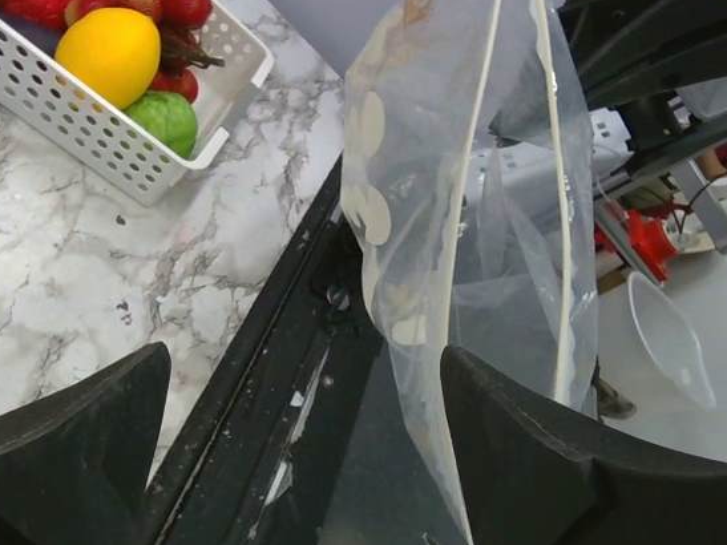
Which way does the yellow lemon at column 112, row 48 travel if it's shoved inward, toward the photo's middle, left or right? Right.
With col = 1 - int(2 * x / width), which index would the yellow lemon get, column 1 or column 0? Column 1.
